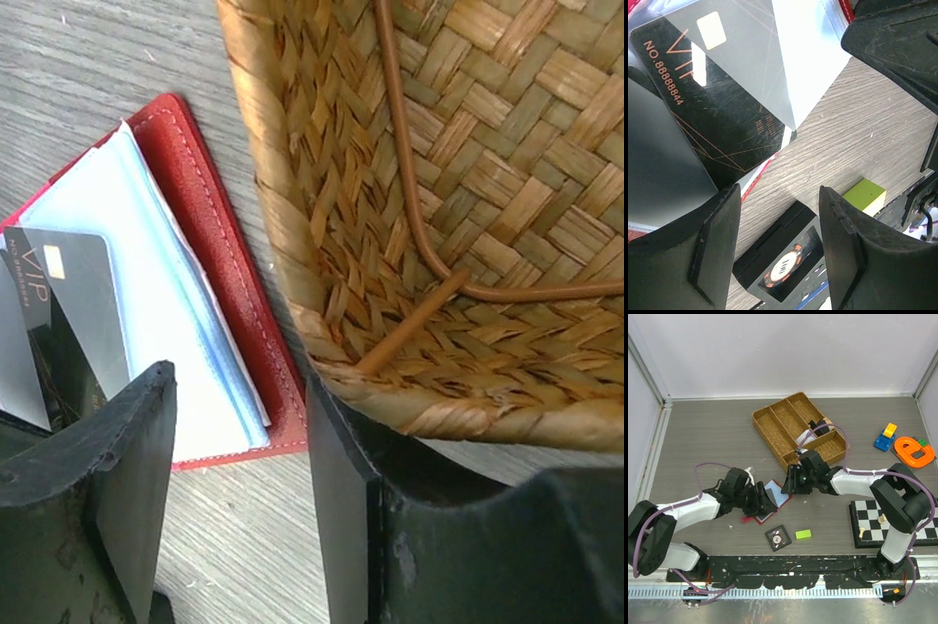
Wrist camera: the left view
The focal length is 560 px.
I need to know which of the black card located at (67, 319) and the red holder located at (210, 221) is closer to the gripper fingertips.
The red holder.
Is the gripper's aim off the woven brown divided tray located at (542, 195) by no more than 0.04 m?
No.
